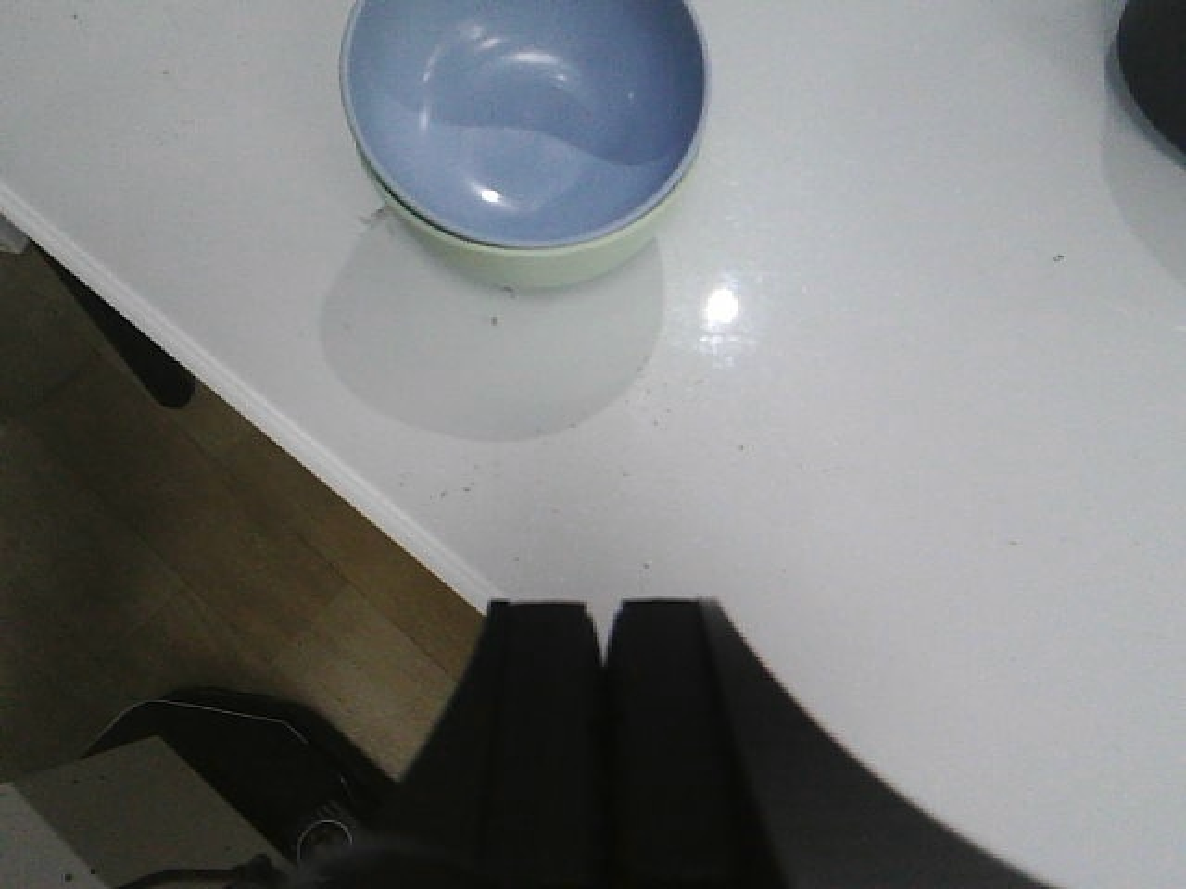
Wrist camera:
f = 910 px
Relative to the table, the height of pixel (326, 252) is zero centimetres.
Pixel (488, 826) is twenty-four centimetres above the table.
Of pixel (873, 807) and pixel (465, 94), pixel (873, 807) is higher.
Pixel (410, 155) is four centimetres above the table.
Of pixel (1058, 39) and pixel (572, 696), pixel (572, 696) is higher.
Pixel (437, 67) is five centimetres above the table.
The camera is thirty-three centimetres above the table.
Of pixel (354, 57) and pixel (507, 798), pixel (507, 798) is higher.
